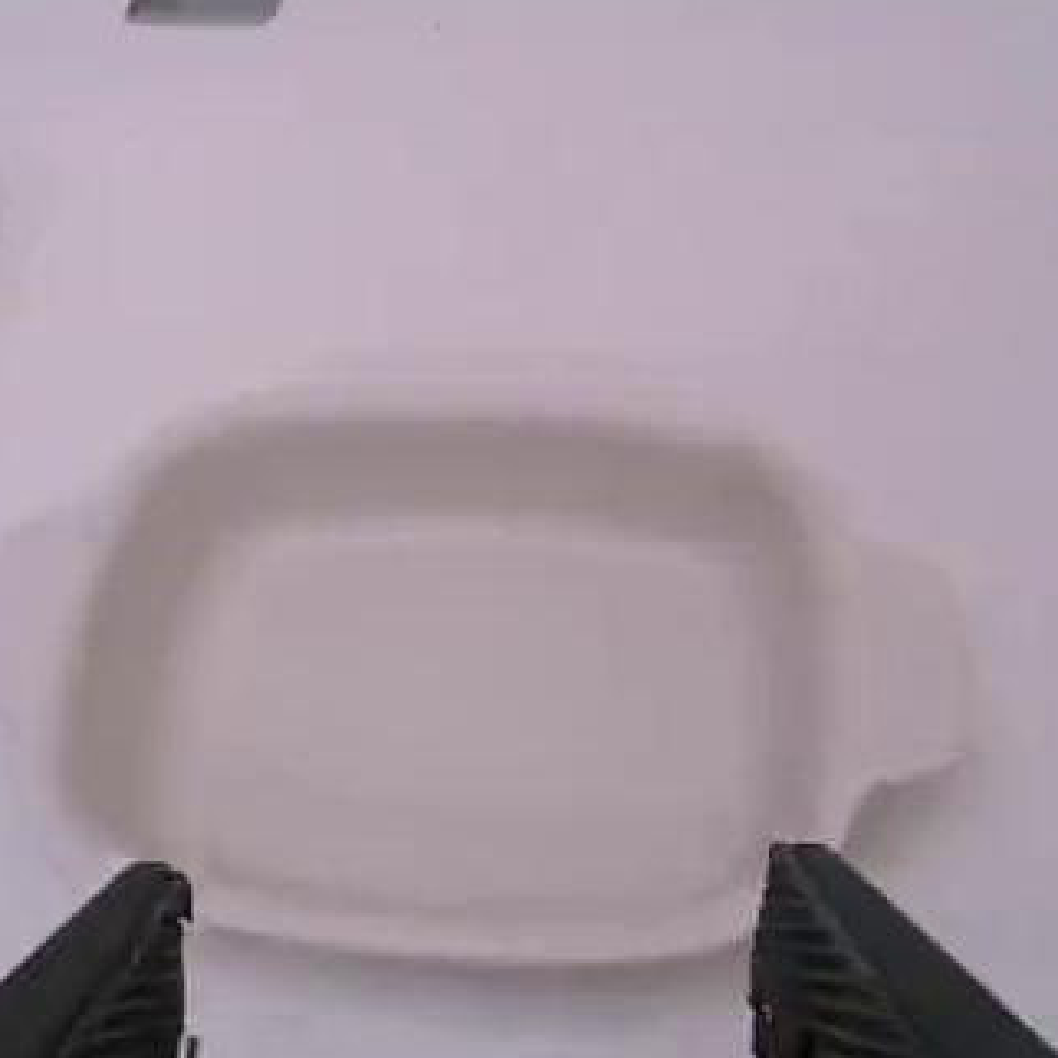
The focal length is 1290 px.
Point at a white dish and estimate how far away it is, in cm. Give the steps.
Pixel: (471, 671)
Endpoints: (64, 674), (964, 710)
Size in pixels = √((964 − 64)² + (710 − 674)²) = 901 px
True size ≈ 21.8 cm
Depth = focal length × true size ÷ size in pixels = 1290 × 21.8 ÷ 901 = 31.2 cm
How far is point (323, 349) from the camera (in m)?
0.414
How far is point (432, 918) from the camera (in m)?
0.306
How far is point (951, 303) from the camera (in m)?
0.401
